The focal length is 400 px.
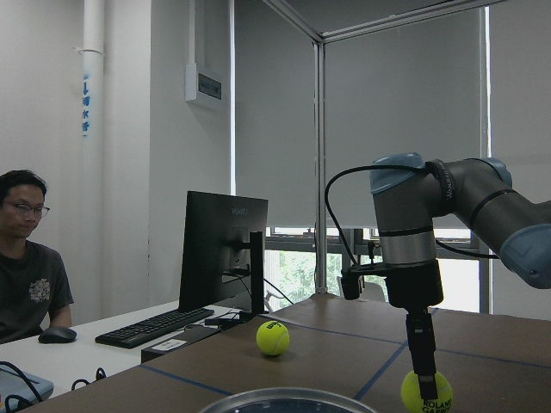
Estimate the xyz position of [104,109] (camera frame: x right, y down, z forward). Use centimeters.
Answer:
(-107.8, -62.3, 252.0)

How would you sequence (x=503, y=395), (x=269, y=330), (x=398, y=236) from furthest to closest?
(x=269, y=330), (x=503, y=395), (x=398, y=236)

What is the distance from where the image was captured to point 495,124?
7.363 ft

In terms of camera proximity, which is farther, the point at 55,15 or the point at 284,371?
the point at 55,15

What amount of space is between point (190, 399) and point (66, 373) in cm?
51.4

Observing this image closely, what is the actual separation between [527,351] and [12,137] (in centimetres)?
253.5

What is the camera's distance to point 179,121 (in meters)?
2.59

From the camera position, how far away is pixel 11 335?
1.46 m

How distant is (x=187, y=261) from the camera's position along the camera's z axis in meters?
1.02

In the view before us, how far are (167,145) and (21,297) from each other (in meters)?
1.25

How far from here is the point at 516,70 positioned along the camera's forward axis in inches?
86.65

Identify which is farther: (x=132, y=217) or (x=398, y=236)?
(x=132, y=217)

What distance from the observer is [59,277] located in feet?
5.58

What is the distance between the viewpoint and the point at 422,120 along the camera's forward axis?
2.48 metres

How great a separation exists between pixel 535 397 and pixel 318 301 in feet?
2.38

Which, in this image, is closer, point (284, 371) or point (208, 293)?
point (284, 371)

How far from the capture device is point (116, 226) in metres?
2.46

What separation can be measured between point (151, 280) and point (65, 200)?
76.2 cm

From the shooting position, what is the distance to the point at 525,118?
2.18 metres

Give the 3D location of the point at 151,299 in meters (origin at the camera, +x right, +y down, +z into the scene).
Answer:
(-0.731, 0.539, 2.349)

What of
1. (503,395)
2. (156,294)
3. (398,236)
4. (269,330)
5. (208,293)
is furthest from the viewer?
(156,294)

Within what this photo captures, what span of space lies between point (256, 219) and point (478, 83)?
174.1 cm

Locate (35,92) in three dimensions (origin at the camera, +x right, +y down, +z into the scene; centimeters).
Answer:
(-140.8, -68.1, 234.0)
